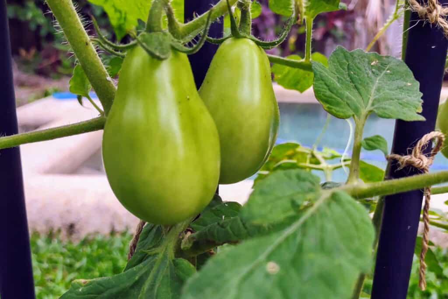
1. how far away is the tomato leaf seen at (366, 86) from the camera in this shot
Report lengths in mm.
337 mm.
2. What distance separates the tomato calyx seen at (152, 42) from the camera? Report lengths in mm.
272 mm.
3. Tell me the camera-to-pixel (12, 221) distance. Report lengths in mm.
407 mm.
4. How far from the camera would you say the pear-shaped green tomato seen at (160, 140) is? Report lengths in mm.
269 mm.
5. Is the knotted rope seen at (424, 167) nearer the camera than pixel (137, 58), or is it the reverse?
Pixel (137, 58).
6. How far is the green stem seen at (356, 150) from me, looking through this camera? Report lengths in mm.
310 mm.
